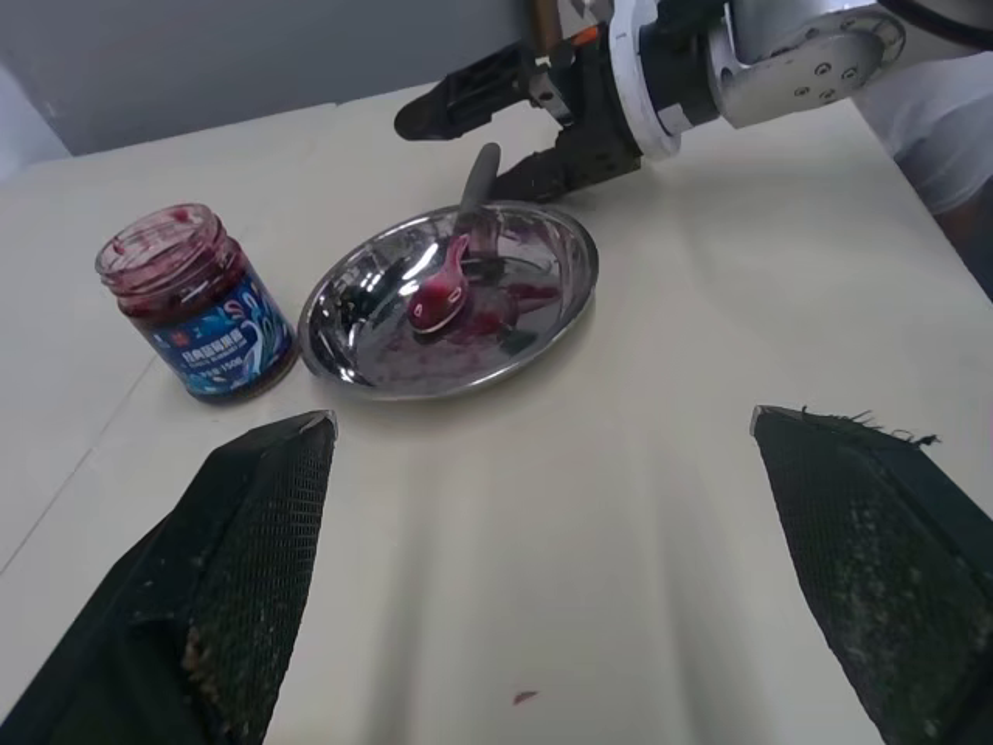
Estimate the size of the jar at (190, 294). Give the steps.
Actual size ≈ 9.0 cm
Edge pixels: (143, 217), (252, 394)
Apparent size = √((252 - 143)² + (394 - 217)²) = 208 px
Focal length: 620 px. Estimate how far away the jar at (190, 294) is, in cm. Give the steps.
Depth = focal length × actual size / apparent size = 620 × 9.0 / 208 = 26.8 cm
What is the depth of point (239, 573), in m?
0.07
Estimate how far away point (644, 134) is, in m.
0.27
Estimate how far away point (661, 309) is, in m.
0.27
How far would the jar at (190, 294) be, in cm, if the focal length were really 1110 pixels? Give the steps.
Depth = focal length × actual size / apparent size = 1110 × 9.0 / 208 = 48.0 cm
